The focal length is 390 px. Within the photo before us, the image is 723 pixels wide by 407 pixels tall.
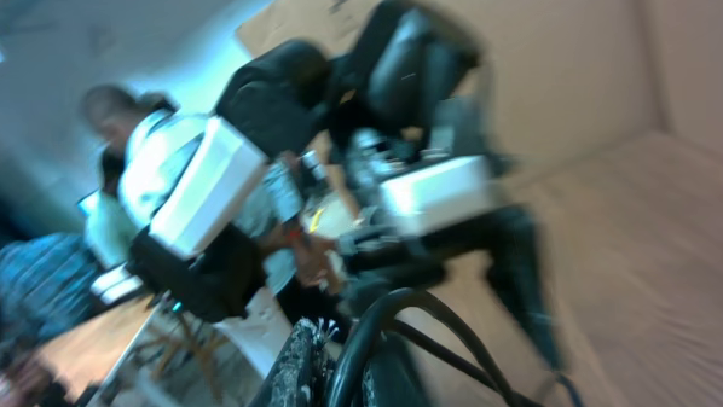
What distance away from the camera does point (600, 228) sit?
0.774 m

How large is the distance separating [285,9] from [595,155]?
815 mm

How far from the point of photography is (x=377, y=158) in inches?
9.84

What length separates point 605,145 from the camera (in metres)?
0.965

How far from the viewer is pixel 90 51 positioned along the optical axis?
3337 millimetres

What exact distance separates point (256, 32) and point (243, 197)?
0.680 metres

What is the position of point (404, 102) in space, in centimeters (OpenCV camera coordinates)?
(2.6, -6.1, 23.4)

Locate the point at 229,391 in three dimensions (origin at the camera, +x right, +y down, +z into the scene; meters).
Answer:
(-0.800, 1.139, 2.351)

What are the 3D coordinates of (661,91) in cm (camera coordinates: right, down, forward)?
(59.2, -22.2, 77.3)

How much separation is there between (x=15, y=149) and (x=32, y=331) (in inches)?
95.19

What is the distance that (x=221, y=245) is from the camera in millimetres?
413

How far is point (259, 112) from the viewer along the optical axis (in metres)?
0.257

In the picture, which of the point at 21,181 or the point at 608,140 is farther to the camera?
the point at 21,181

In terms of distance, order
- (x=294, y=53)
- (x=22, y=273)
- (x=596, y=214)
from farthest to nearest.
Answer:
(x=22, y=273)
(x=596, y=214)
(x=294, y=53)

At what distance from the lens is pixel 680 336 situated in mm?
536

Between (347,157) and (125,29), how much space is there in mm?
3887

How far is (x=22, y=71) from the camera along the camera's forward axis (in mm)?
3423

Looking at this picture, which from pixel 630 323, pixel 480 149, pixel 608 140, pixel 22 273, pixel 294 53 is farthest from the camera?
pixel 22 273

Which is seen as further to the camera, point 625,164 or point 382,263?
point 625,164

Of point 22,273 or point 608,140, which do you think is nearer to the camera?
point 608,140

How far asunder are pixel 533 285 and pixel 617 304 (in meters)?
0.527

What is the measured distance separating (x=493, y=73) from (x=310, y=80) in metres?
0.739

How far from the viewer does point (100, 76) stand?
344.1 centimetres
